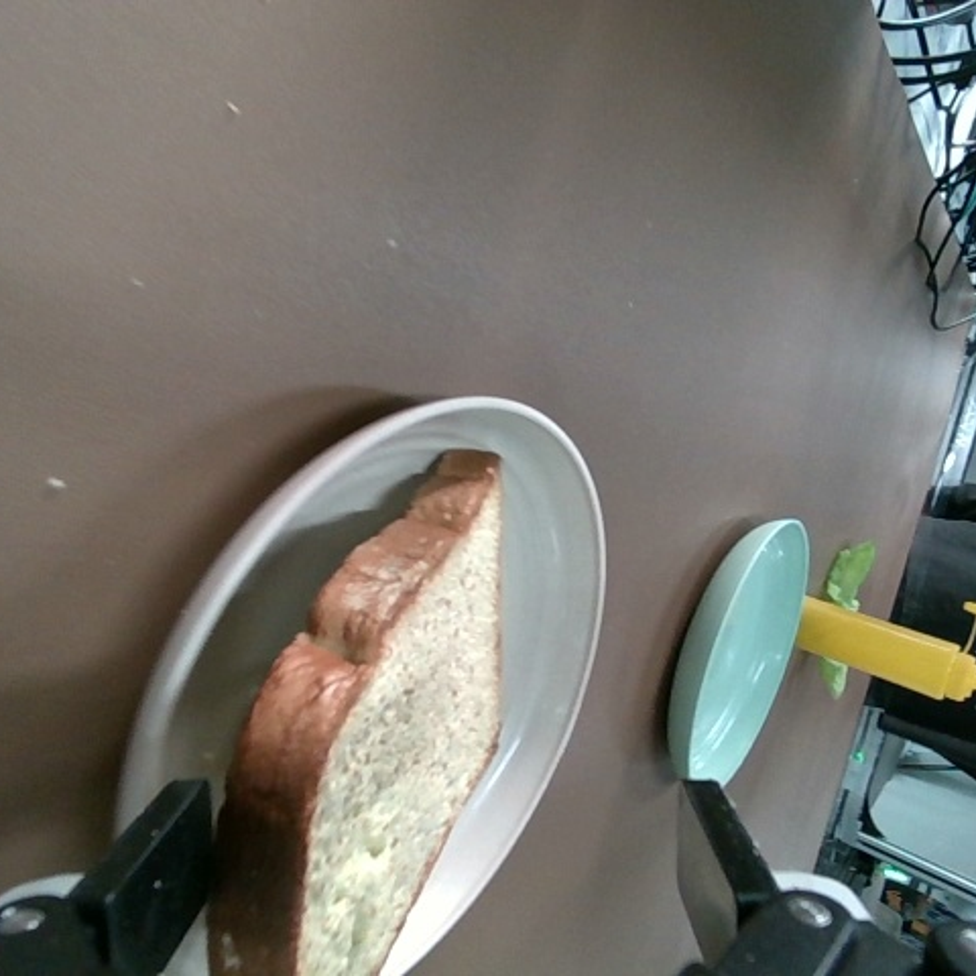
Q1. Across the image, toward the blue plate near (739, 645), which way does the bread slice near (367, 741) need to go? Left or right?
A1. Right

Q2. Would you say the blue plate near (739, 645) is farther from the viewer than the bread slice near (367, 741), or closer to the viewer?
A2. Farther

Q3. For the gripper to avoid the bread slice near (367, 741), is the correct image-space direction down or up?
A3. Down

